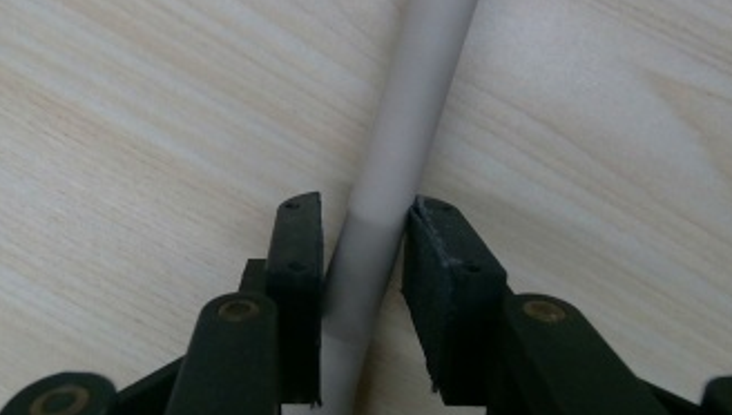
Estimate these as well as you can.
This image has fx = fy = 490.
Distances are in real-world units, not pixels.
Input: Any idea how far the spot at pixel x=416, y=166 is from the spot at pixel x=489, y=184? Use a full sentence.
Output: The direct distance between the spot at pixel x=416, y=166 and the spot at pixel x=489, y=184 works out to 0.038 meters.
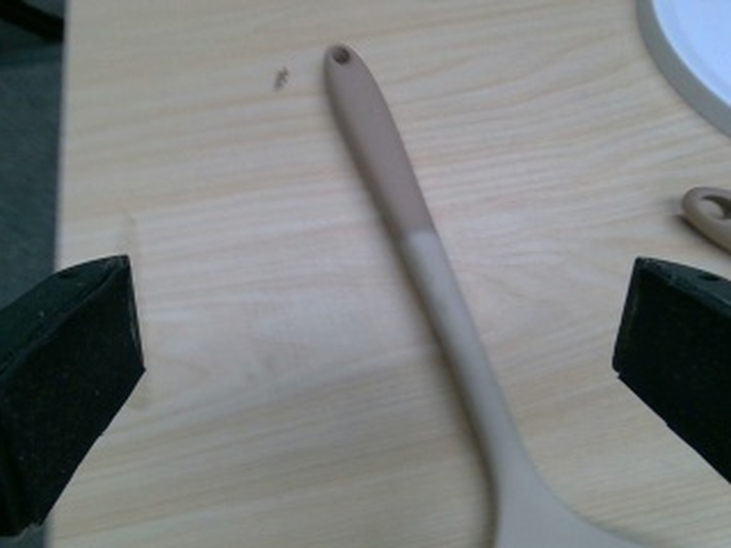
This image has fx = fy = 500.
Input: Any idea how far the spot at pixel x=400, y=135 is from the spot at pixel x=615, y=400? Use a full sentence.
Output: The direct distance between the spot at pixel x=400, y=135 and the spot at pixel x=615, y=400 works out to 0.140 meters.
